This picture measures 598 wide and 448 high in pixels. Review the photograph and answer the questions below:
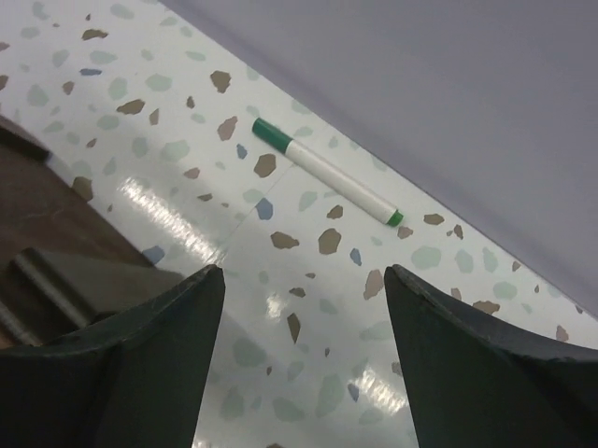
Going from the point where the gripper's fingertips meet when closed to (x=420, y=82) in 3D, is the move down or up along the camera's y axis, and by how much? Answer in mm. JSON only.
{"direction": "up", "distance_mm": 98}

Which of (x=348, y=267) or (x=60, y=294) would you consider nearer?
(x=60, y=294)

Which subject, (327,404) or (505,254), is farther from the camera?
(505,254)

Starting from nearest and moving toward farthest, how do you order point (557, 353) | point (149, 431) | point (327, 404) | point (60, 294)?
point (557, 353), point (149, 431), point (60, 294), point (327, 404)

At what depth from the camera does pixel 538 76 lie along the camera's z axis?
0.151 meters

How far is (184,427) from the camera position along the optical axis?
0.340ft

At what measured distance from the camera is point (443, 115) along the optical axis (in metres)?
0.206

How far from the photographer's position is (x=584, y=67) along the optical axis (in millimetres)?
138

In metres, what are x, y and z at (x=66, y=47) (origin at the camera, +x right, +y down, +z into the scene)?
(-0.186, -0.142, 0.282)

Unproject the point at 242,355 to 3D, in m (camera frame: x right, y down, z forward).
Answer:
(-0.040, 0.079, 0.232)

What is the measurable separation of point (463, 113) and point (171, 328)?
0.587 ft

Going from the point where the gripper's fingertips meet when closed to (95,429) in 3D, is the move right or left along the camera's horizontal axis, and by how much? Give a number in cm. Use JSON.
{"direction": "left", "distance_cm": 3.6}

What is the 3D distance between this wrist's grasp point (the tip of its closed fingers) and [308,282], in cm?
9.5

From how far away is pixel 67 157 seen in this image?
26.1cm

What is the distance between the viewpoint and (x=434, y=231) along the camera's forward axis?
25.2 centimetres

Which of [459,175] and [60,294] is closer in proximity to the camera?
[60,294]

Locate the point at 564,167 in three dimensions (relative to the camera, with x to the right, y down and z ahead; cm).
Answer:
(12.8, -3.1, 18.0)

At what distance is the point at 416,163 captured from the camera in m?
0.257

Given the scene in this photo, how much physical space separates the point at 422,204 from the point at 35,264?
0.222 metres

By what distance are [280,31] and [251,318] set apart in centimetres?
19.1

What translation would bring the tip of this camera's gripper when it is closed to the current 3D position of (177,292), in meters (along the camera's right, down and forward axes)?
(-0.038, 0.001, -0.038)

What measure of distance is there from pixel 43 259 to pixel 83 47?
0.811ft

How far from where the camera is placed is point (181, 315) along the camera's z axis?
10.2 cm

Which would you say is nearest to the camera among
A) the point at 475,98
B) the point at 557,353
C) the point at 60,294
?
the point at 557,353

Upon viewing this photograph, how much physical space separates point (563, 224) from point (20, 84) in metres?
0.386

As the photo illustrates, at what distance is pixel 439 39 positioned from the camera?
16.9cm
